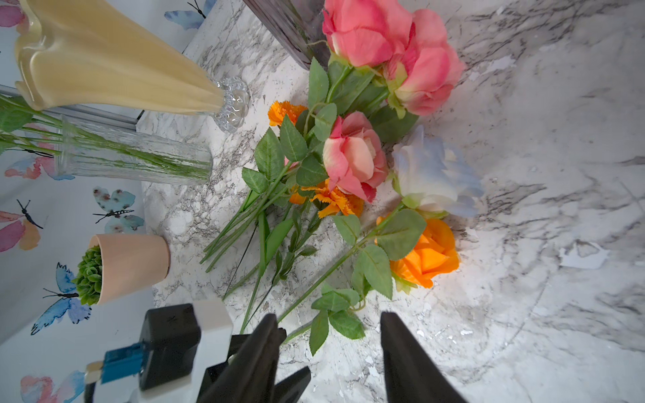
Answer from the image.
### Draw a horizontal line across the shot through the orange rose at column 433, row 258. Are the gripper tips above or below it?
below

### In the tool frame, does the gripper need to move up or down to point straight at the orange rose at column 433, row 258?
down

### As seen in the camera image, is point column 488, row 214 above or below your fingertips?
above

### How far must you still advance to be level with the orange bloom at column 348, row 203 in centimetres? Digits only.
13.6

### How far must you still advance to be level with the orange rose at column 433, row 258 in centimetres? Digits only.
8.0

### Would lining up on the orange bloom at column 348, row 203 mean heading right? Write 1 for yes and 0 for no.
1

